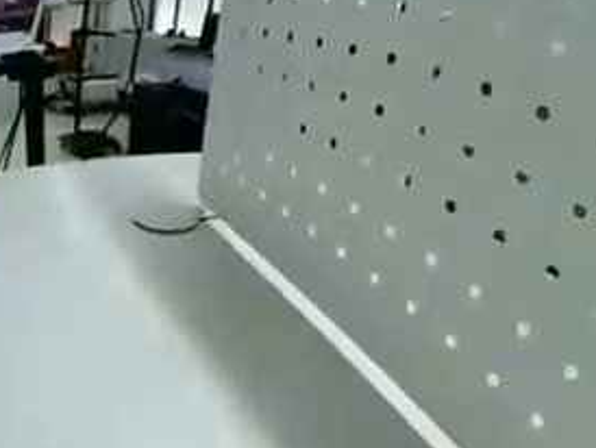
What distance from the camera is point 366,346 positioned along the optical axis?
0.756 ft

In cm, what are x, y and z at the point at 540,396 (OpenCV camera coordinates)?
(9.8, 6.0, 15.3)

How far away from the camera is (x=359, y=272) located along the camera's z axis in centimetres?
23.2

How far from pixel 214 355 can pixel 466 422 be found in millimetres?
126

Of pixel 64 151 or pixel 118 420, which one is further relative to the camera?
pixel 64 151

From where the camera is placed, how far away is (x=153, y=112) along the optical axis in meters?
2.420

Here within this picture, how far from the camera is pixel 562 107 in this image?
0.469 feet

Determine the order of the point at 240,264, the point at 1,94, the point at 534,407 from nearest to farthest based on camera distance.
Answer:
the point at 534,407 → the point at 240,264 → the point at 1,94

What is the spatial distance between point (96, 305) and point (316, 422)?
0.135 meters

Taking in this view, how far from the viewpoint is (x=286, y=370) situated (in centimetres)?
22.0

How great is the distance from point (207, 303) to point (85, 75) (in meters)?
4.672

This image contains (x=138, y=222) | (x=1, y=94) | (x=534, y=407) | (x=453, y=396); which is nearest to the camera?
(x=534, y=407)

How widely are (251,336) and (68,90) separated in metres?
4.560

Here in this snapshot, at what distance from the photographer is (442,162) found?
0.619 ft

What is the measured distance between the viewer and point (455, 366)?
18.7 centimetres

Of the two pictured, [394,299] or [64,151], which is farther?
[64,151]

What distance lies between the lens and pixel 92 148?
112.67 inches

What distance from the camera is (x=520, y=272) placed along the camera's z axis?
6.38 inches

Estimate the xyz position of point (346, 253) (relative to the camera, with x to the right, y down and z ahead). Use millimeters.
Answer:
(25, 15, 239)

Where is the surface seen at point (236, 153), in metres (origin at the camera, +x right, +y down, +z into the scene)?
(-0.042, -0.050, 0.318)

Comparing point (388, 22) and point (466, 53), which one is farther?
point (388, 22)

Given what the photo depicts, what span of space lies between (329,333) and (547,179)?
0.496 feet

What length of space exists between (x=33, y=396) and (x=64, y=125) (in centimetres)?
379.5
